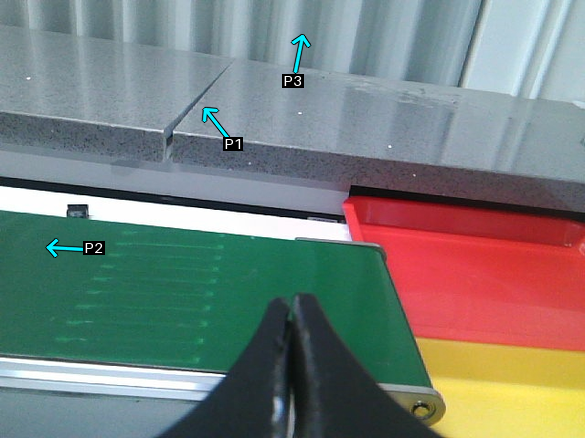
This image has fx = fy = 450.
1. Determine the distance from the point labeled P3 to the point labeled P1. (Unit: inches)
Around 20.5 inches.
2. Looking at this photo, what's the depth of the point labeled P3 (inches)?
41.1 inches.
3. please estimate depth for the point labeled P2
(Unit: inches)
The camera is 12.8 inches from the point labeled P2.
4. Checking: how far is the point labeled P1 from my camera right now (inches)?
I'd estimate 24.2 inches.
